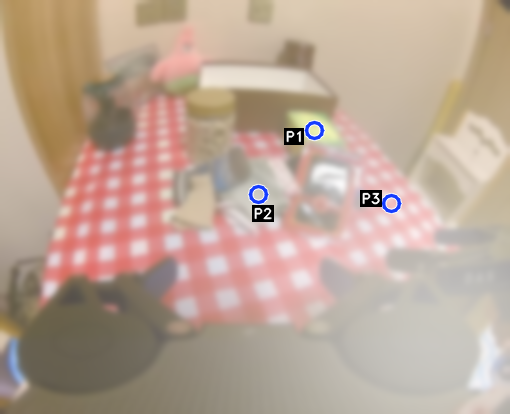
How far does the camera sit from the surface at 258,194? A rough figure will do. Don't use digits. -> Three hundred eighty-three millimetres.
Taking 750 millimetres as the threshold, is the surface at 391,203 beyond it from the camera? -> No.
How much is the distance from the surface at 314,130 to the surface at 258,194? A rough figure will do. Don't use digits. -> One hundred ninety-three millimetres.
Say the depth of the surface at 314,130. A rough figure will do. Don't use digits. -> Four hundred fifty-nine millimetres.
